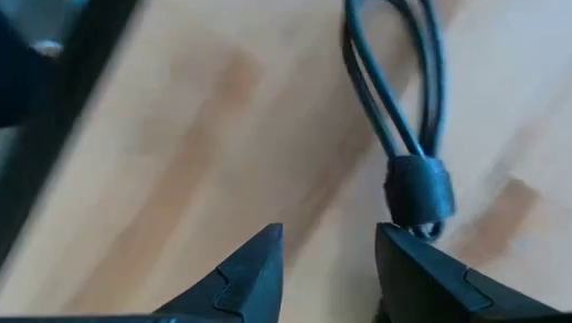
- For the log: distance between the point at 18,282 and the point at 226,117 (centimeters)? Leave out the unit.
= 10.5
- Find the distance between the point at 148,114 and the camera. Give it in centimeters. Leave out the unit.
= 12.8
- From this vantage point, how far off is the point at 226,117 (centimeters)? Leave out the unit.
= 12.4
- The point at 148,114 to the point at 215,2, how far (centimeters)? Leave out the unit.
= 4.5
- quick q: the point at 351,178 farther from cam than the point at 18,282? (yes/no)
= no
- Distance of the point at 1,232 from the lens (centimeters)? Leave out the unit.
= 13.9
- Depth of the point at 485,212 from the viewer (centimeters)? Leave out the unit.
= 11.2
